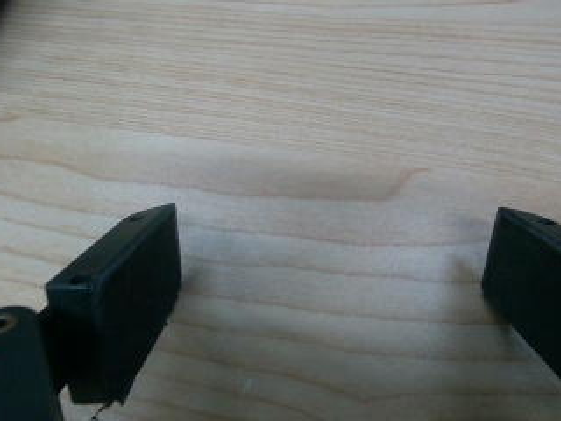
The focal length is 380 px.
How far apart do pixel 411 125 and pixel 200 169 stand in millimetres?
71

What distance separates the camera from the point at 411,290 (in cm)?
10.1

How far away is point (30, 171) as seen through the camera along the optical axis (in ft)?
0.402

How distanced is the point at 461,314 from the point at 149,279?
77 mm

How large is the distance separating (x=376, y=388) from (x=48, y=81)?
0.149 metres

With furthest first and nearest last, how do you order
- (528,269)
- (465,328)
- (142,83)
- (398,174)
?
(142,83) > (398,174) > (465,328) > (528,269)

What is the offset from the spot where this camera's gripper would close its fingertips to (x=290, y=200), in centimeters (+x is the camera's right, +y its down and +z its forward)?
(-1.0, -0.9, 0.2)

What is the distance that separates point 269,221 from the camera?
112 mm

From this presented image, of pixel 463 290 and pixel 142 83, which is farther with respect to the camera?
pixel 142 83

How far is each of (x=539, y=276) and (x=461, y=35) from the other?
11.1cm

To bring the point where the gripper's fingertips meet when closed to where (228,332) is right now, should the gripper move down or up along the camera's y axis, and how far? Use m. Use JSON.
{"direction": "down", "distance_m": 0.025}

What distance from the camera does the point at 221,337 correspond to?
0.097 m

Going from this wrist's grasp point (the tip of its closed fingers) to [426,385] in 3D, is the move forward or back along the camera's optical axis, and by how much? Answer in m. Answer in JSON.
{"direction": "back", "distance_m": 0.022}

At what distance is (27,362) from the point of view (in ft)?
0.169

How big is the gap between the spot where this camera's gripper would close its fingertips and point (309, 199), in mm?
11

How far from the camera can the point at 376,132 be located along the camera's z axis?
0.410 feet

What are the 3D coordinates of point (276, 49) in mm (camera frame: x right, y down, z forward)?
(-2, -61, 145)

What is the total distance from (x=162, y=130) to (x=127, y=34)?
2.08 inches

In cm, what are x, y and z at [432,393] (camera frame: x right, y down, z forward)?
(3.6, 4.4, 8.9)

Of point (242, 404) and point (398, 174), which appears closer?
point (242, 404)

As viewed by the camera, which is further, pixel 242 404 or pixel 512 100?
pixel 512 100

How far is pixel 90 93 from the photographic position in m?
0.137

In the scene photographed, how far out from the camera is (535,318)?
7.3 centimetres

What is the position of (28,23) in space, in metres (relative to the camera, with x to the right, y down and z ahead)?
(-0.101, -0.075, 0.156)

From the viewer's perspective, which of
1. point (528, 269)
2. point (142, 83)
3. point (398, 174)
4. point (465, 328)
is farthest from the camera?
point (142, 83)

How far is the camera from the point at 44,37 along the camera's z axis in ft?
0.498
